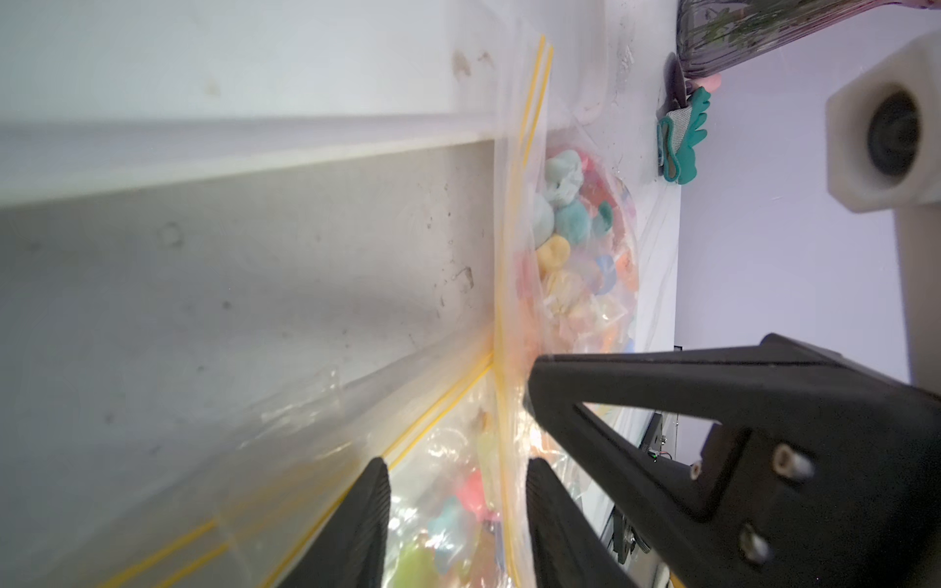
the ziploc bag at [227, 529] depth value (centimeters): 7.2
lateral correction for the ziploc bag at [227, 529]: left
